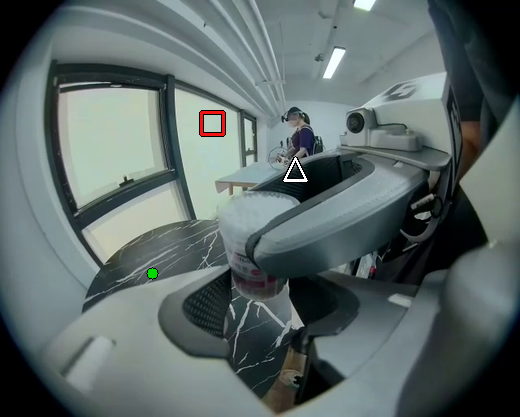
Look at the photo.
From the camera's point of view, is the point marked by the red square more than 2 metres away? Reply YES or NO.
NO
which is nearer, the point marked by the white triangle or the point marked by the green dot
point marked by the white triangle
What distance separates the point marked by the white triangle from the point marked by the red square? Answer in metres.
1.869
